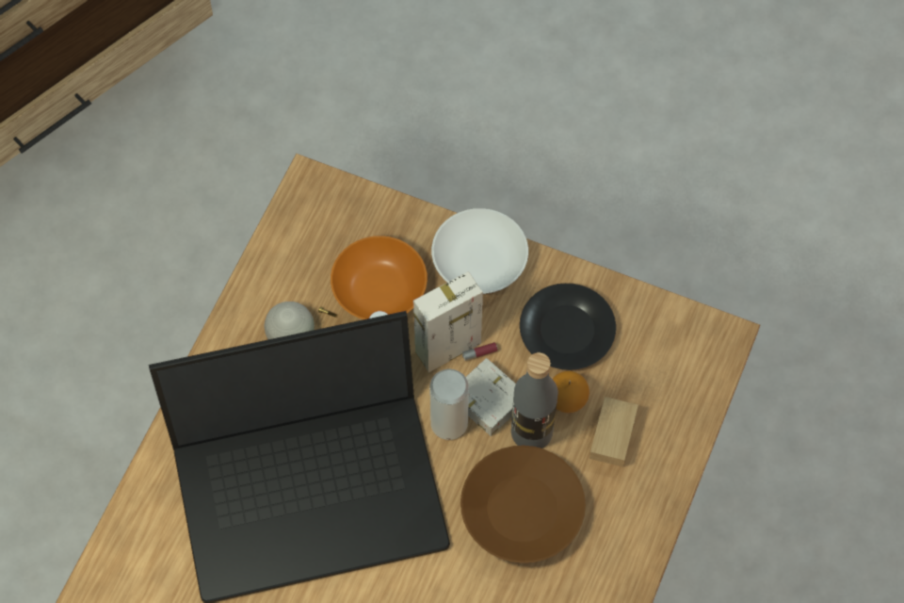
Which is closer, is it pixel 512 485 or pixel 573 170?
pixel 512 485

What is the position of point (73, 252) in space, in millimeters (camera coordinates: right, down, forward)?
(-731, -96, 3700)

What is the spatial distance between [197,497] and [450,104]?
55.26 inches

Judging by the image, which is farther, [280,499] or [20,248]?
[20,248]

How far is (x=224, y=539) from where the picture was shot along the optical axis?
8.677 ft

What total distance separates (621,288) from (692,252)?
2.945 feet

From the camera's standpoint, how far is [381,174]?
12.401ft

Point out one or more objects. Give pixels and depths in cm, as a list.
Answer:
- block (613, 431): 270.4 cm
- box (490, 397): 272.2 cm

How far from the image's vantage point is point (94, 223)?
372.8cm

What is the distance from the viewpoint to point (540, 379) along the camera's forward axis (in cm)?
253.7

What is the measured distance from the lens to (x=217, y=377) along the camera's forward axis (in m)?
2.581

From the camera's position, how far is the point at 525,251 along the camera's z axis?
2.825 m

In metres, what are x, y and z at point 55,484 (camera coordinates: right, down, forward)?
(-0.722, 0.333, 3.484)

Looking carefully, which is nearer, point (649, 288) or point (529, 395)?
point (529, 395)

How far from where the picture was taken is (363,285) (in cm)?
283.2

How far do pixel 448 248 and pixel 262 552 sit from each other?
1.776 feet

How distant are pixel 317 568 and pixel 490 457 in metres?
0.287

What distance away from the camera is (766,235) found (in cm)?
372.1
